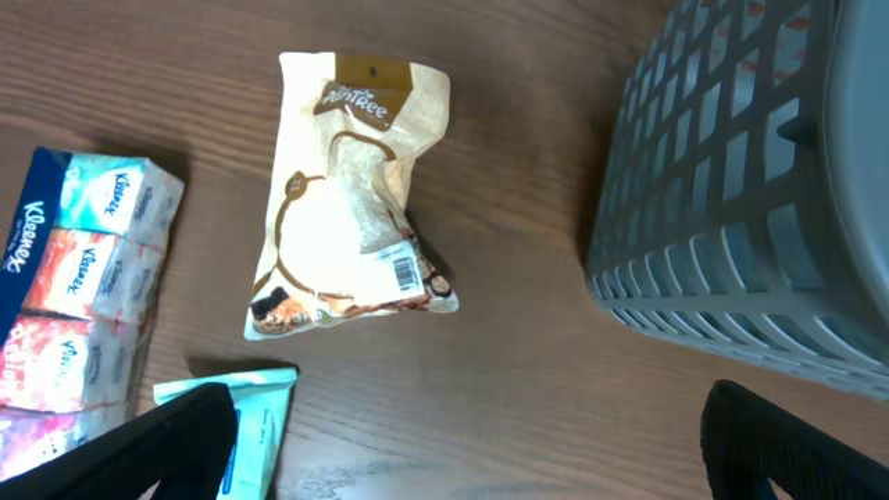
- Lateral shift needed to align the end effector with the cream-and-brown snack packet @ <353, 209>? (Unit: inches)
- 3 inches left
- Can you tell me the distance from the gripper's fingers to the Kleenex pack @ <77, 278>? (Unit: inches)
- approx. 11 inches
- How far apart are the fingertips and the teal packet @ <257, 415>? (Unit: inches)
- approx. 10 inches
